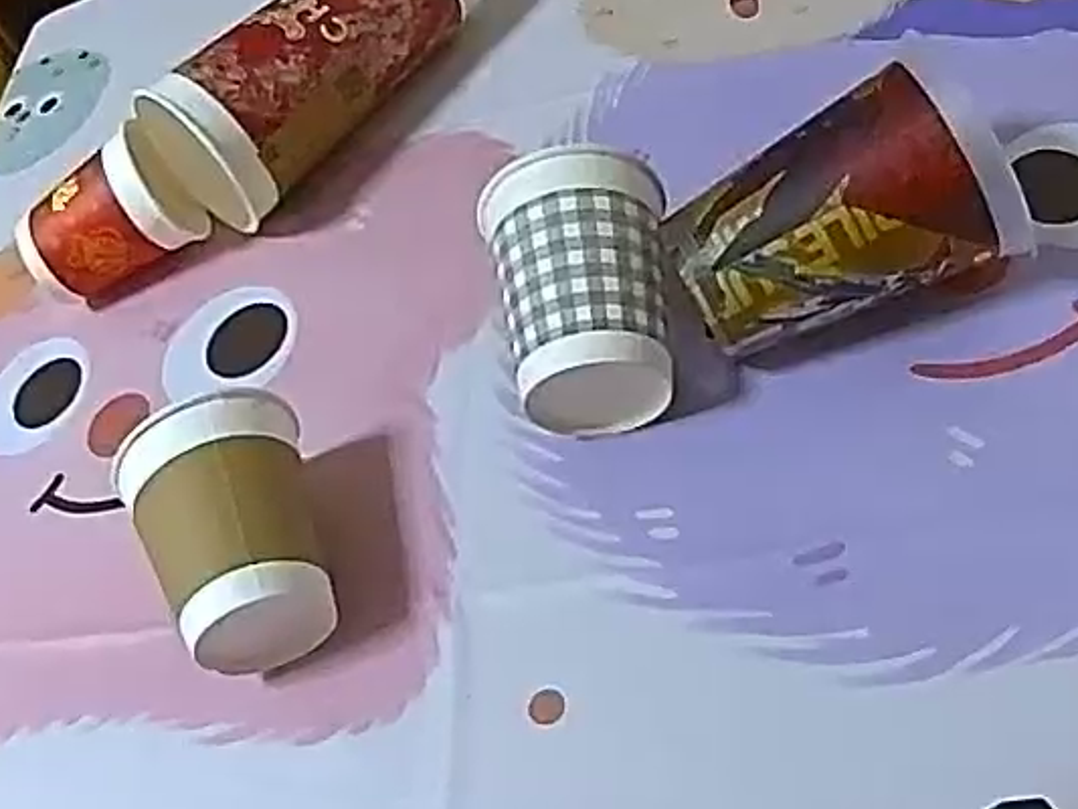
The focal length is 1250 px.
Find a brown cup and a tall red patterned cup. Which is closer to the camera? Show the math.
Brown cup: pixel (221, 528), depth: about 44.0 cm
Tall red patterned cup: pixel (308, 77), depth: about 57.1 cm
Comparison: 44.0 < 57.1
Answer: brown cup
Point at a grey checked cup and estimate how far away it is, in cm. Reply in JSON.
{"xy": [581, 290], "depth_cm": 43.5}
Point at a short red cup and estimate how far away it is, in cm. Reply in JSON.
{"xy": [96, 235], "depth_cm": 59.0}
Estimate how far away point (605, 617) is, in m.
0.431
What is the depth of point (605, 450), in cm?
46.9
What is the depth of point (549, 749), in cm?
41.2
